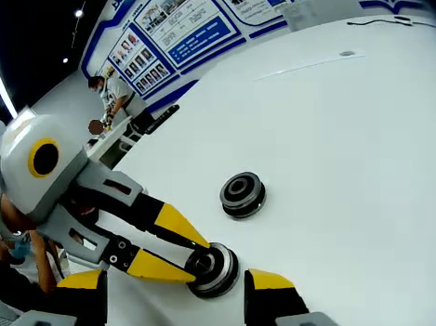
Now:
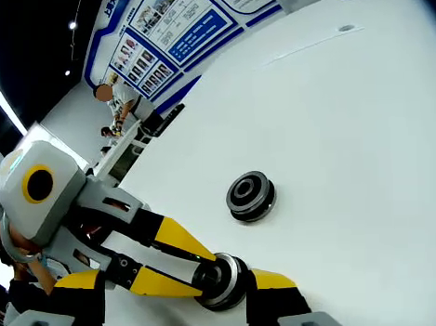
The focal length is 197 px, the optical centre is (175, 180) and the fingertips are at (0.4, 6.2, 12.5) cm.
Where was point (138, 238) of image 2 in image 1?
[134, 222]
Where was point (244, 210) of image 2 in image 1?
[236, 205]
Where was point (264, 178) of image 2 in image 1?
[257, 179]
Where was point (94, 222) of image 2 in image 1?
[92, 203]
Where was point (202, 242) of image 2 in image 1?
[198, 231]
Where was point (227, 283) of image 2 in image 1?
[220, 271]
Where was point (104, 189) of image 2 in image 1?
[105, 171]
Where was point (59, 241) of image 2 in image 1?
[55, 219]
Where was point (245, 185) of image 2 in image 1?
[239, 183]
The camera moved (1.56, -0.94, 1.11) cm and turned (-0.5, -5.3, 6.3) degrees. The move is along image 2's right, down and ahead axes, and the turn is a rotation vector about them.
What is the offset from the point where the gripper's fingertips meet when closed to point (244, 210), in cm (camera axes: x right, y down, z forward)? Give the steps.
Match in image 1: (236, 205)
Lens distortion: small
Corrected for the turn = (236, 205) rotated by (0.5, 5.3, -6.3) degrees = (259, 196)
Shift in x = 259 - 244 = 15 px
Pixels from centre = 259 - 175 = 84 px
Depth = (focal length * move right - pixels from centre * move ahead) / shift = (197 * 1.56 - 84 * 1.11) / 15 = (307.32 - 93.24) / 15 = 214.08 / 15 = 14.3 cm
Right of the camera ~ 5.2 cm
Down from the camera ~ 2.3 cm
Offset = (right, down, depth) - fingertips = (5.2, 2.3, 14.3) - (0.4, 6.2, 12.5) = (4.8, -3.9, 1.8) cm
Between the fingers? no
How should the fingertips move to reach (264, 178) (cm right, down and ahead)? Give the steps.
Match in image 1: (257, 179)
Lens distortion: too large to triangulate
Depth ~ 14.6 cm
Right of the camera ~ 7.1 cm
Down from the camera ~ -0.1 cm
Offset = (right, down, depth) - fingertips = (7.1, -0.1, 14.6) - (0.4, 6.2, 12.5) = (6.7, -6.3, 2.1) cm
Between the fingers? no
